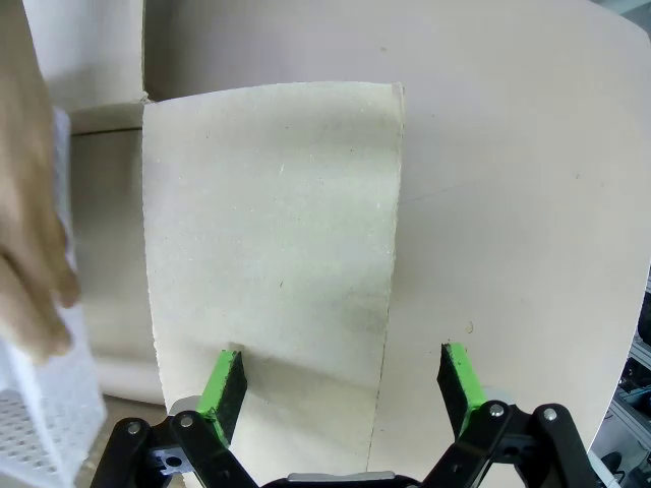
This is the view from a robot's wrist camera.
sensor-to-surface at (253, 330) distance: 13.4 centimeters.
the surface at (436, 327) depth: 28.5 centimeters.
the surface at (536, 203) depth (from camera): 26.2 centimeters.
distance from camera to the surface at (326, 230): 11.9 centimeters.
